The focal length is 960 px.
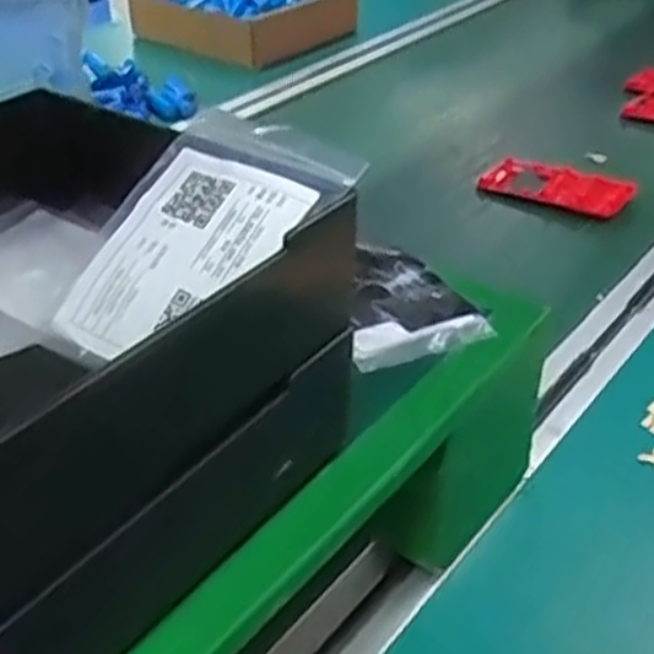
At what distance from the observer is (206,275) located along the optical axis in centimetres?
30.7

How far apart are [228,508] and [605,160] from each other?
621 millimetres

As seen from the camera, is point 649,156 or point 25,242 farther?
point 649,156

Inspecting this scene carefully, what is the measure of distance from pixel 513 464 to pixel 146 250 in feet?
0.807

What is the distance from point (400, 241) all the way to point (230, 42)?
35.2cm

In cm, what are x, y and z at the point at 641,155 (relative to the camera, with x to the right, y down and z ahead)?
(28.0, -15.3, 84.9)

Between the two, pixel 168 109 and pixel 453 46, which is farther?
pixel 453 46

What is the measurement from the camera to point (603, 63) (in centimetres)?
103.2

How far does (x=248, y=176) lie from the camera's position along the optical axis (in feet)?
1.053

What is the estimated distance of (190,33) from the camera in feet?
3.473

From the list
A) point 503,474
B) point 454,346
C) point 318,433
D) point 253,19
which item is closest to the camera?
point 318,433

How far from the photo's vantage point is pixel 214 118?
0.342m

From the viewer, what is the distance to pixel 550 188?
77.1cm

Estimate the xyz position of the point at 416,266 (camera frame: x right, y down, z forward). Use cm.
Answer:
(4.5, -3.0, 47.7)

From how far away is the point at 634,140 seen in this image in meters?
0.864

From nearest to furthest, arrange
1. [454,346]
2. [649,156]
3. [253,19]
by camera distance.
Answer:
[454,346]
[649,156]
[253,19]

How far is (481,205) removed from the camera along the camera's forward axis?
78.6 cm

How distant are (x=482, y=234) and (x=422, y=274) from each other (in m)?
0.342

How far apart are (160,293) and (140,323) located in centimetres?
1.1

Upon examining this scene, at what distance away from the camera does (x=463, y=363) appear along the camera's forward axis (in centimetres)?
42.0

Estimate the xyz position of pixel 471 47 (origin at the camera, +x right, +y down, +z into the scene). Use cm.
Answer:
(16.5, -31.9, 108.1)

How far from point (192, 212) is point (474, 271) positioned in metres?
0.526

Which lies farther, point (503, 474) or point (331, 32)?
point (331, 32)
